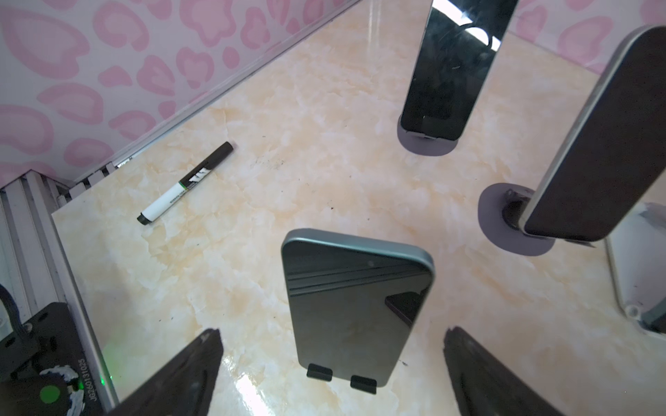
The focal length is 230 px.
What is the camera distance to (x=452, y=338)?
0.294ft

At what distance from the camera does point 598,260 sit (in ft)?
0.81

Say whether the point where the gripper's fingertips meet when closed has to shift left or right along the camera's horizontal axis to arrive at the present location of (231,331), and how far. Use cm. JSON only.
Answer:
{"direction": "left", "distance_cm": 10.6}

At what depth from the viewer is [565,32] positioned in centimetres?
36.7

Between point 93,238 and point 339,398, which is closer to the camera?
point 339,398

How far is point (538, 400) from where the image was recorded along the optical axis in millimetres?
60

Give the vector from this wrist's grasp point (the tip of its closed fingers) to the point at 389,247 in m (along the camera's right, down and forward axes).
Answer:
(0.025, -0.035, 0.005)

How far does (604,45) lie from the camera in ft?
1.13

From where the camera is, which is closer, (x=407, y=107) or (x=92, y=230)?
(x=407, y=107)

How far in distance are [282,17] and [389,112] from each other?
309mm

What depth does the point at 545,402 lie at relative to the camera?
0.06 metres

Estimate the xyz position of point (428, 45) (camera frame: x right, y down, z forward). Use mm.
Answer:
(99, -153, 235)

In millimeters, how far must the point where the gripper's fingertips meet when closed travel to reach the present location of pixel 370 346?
71

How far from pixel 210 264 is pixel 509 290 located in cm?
33.2

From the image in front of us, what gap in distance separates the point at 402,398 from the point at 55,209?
0.50m

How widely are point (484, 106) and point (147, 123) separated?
0.56m

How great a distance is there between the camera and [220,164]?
1.085 ft

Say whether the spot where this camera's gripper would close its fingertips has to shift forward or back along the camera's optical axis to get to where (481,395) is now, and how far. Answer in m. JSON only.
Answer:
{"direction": "back", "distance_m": 0.021}

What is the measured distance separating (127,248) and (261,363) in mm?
218

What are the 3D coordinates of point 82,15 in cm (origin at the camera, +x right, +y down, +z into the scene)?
(-31.3, -22.8, 29.3)

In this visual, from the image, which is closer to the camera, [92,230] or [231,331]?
[231,331]

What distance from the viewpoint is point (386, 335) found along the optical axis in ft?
0.46

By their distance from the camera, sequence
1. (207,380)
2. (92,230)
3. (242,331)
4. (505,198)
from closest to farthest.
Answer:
(207,380)
(242,331)
(505,198)
(92,230)

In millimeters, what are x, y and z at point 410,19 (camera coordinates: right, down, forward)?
(145, -320, 422)

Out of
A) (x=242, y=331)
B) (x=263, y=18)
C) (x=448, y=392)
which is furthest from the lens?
(x=263, y=18)

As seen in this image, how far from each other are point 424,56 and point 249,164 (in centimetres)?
24.4

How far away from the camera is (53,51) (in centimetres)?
29.5
